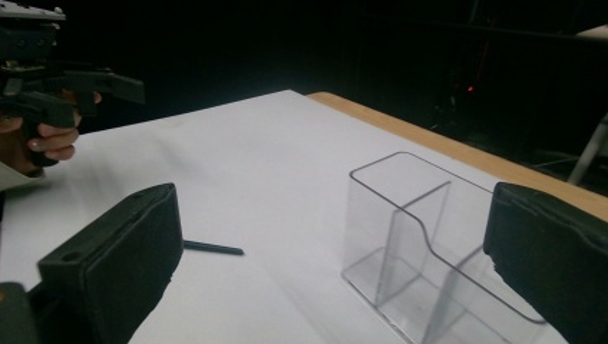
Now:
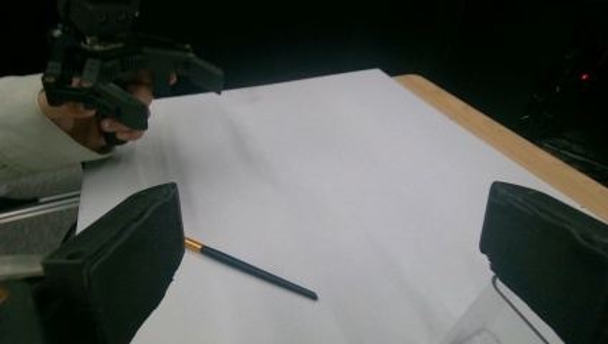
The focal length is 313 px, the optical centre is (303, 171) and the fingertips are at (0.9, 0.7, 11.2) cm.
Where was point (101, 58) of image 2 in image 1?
[23, 78]
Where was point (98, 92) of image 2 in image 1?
[22, 100]
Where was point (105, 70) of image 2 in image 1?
[28, 87]
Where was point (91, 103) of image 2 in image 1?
[16, 111]
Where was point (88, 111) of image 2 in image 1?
[13, 122]
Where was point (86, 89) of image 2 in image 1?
[10, 98]
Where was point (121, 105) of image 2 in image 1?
[47, 106]
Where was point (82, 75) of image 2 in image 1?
[4, 89]
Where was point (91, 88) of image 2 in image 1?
[14, 96]
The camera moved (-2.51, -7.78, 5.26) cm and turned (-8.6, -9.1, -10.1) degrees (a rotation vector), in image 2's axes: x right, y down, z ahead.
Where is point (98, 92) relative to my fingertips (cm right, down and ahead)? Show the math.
Same point in image 1: (22, 100)
Lens distortion: small
Corrected for the turn = (22, 100) rotated by (8.6, 9.1, 10.1) degrees = (108, 18)
Parallax in y = 18 − 92 = -74 px
Pixels from centre = 18 − 171 = -153 px
Depth = (focal length × move down − pixels from centre × move ahead) / parallax = (313 × (-7.78) − (-153) × 5.26) / (-74) = (-2435.14 − (-804.78)) / (-74) = -1630.36 / (-74) = 22.0 cm
Right of the camera ≈ -14.6 cm
Down from the camera ≈ -5.6 cm
Offset = (right, down, depth) − fingertips = (-14.6, -5.6, 22.0) − (0.9, 0.7, 11.2) = (-15.5, -6.3, 10.8) cm
Would closing now pinch that exact spot? no
